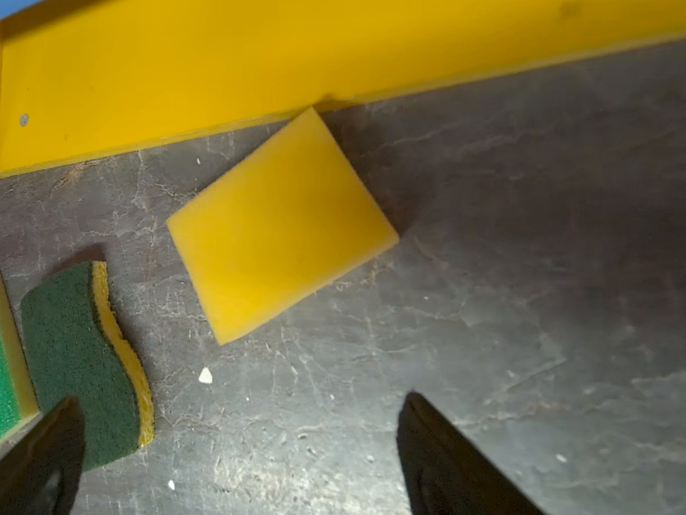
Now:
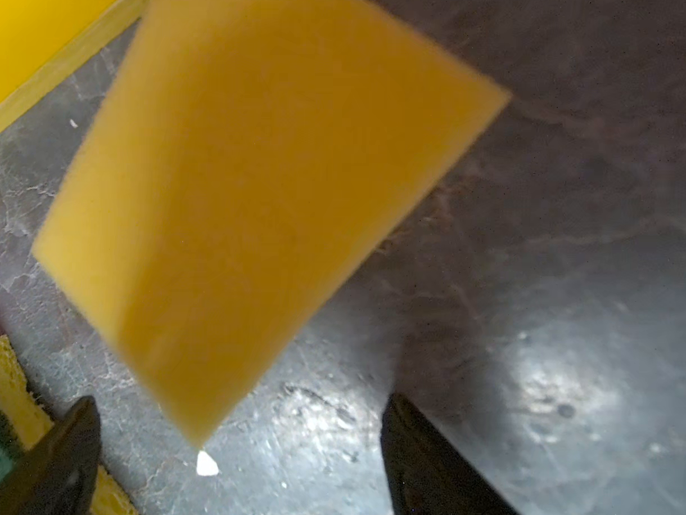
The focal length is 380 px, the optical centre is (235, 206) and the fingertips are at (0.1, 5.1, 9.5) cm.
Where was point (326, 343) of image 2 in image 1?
[296, 326]
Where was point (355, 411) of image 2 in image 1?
[299, 367]
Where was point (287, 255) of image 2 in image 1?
[295, 267]
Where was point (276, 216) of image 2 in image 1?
[296, 249]
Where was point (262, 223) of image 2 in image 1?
[289, 250]
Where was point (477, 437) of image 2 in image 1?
[356, 397]
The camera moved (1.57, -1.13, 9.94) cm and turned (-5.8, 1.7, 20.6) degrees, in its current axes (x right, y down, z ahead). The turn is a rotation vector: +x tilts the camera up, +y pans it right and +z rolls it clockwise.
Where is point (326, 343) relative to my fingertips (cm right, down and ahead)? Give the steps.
In image 1: (296, 326)
Lens distortion: small
Corrected for the turn = (296, 326) rotated by (5.8, -1.7, -20.6) degrees = (314, 259)
Parallax in y = 259 - 343 = -84 px
Pixels from centre = 259 - 206 = 53 px
Depth = (focal length · move down - pixels from centre · move ahead) / parallax = (380 · (-1.13) - 53 · 9.94) / (-84) = (-429.4 - 526.82) / (-84) = -956.22 / (-84) = 11.4 cm
Right of the camera ≈ 2.7 cm
Down from the camera ≈ 3.8 cm
Offset = (right, down, depth) - fingertips = (2.7, 3.8, 11.4) - (0.1, 5.1, 9.5) = (2.6, -1.3, 1.9) cm
Between the fingers? no
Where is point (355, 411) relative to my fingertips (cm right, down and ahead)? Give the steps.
In image 1: (299, 367)
Lens distortion: small
Corrected for the turn = (299, 367) rotated by (5.8, -1.7, -20.6) degrees = (330, 294)
Parallax in y = 294 - 411 = -117 px
Pixels from centre = 294 - 206 = 88 px
Depth = (focal length · move down - pixels from centre · move ahead) / parallax = (380 · (-1.13) - 88 · 9.94) / (-117) = (-429.4 - 874.72) / (-117) = -1304.12 / (-117) = 11.1 cm
Right of the camera ≈ 3.5 cm
Down from the camera ≈ 5.6 cm
Offset = (right, down, depth) - fingertips = (3.5, 5.6, 11.1) - (0.1, 5.1, 9.5) = (3.4, 0.5, 1.6) cm
Between the fingers? maybe
